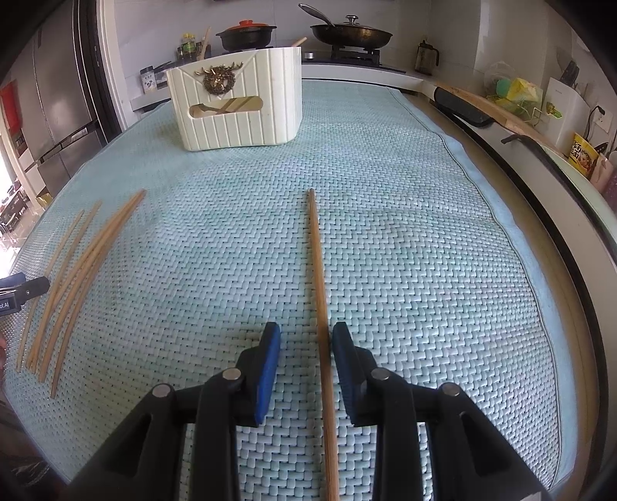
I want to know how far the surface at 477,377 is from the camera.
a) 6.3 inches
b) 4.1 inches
b

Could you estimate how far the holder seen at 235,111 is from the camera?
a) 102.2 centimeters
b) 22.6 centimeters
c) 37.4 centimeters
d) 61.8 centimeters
b

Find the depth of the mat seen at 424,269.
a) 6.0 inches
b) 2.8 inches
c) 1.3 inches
a

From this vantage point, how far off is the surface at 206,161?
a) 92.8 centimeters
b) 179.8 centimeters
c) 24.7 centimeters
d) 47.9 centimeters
c

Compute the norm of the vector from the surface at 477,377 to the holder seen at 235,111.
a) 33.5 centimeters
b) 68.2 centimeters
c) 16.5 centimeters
a

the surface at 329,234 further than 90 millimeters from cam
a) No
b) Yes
b

